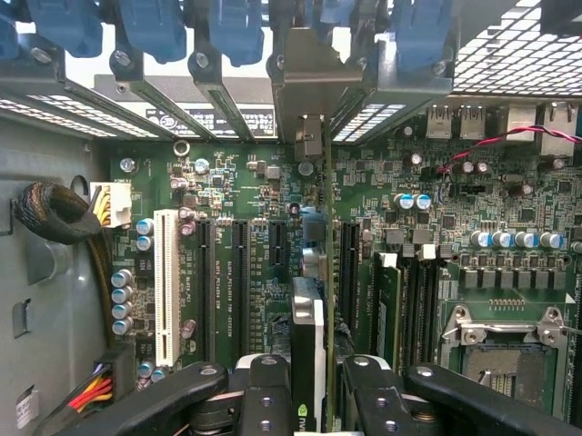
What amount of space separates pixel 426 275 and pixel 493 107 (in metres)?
0.096

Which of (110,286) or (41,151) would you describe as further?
(110,286)

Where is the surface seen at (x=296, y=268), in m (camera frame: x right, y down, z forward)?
(0.003, 0.027, 0.207)

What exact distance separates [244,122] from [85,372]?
0.518 feet

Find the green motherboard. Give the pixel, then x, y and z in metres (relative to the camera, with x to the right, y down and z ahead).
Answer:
(228, 181), at (-0.035, -0.023, 0.203)

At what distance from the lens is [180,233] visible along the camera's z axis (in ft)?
0.660

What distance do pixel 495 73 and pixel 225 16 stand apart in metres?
0.112

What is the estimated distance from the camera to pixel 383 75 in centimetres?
9.3

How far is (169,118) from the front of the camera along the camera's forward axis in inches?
6.76

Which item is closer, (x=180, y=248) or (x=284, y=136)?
(x=284, y=136)

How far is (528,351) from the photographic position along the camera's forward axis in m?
0.211

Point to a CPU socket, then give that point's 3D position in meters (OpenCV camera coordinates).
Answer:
[504,349], at (0.127, 0.076, 0.210)

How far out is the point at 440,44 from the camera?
82mm

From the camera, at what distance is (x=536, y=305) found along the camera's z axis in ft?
0.690

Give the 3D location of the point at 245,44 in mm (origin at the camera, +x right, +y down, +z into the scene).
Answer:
(-11, -42, 83)

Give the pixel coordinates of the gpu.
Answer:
(308, 317)

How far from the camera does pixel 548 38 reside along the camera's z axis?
106 millimetres

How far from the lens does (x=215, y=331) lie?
20.8cm

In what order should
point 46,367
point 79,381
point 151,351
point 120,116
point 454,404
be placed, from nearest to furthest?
point 454,404 < point 120,116 < point 46,367 < point 79,381 < point 151,351

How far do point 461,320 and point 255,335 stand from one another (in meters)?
0.122
